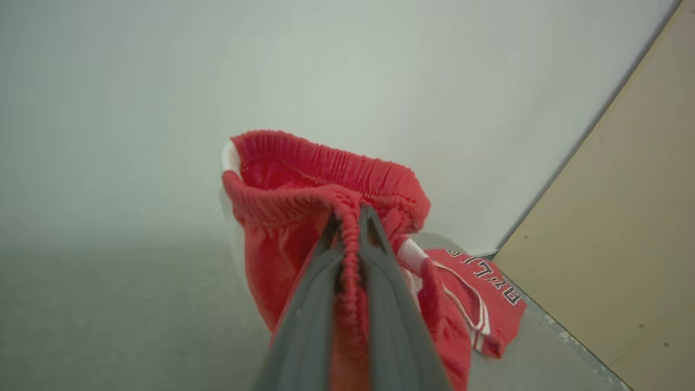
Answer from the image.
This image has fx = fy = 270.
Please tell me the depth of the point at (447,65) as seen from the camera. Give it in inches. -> roughly 20.5 inches
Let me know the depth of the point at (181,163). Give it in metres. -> roughly 0.379 metres
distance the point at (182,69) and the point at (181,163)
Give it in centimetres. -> roughly 12.8 centimetres
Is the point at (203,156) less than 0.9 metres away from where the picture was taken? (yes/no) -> yes
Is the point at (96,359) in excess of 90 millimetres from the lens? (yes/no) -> yes
